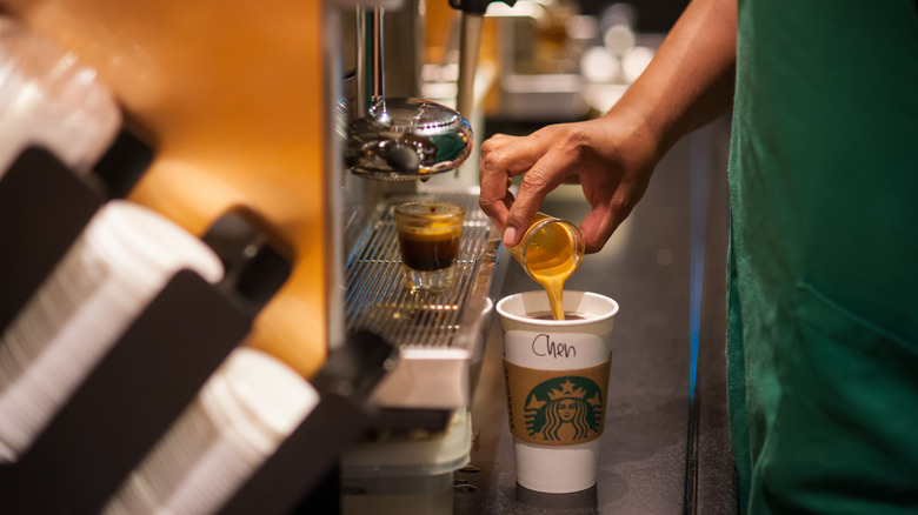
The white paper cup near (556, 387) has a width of 0.07 metres.
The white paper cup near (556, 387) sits 1.09 metres from the camera.
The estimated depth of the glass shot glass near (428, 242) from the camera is 1.17 metres.
